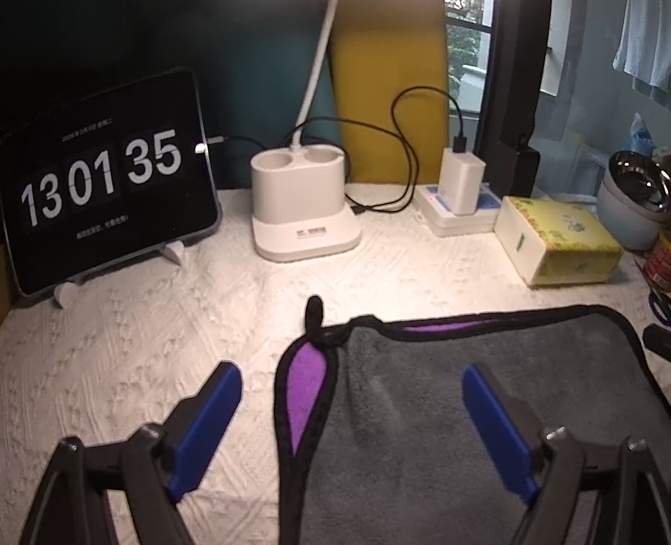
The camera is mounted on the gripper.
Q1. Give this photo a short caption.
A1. Robot gripper over a cloth on a desk

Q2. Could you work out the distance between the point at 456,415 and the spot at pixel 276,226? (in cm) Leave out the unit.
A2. 22.9

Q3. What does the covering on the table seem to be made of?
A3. Textured white fabric

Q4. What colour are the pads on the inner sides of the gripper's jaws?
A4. The pads are blue.

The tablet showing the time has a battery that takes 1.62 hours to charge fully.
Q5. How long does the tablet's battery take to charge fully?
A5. 1.62 hours

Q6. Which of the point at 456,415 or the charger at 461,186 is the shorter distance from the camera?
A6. point at 456,415

